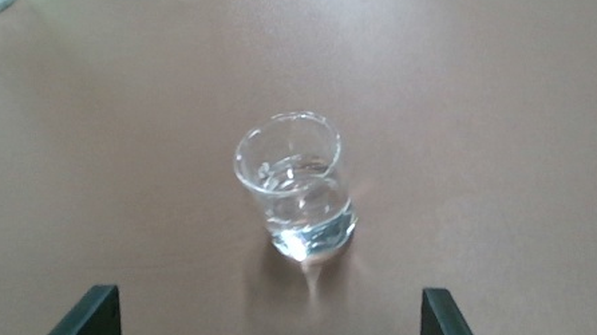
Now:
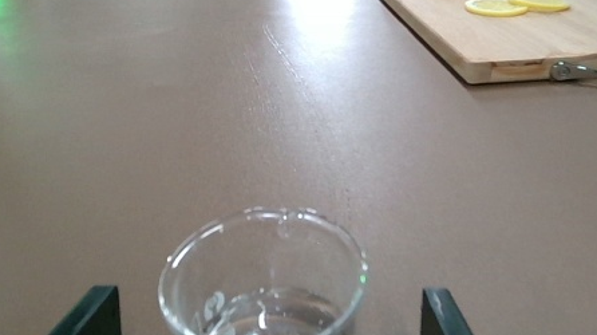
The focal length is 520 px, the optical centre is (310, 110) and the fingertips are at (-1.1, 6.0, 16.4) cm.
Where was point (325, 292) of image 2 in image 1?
[320, 153]
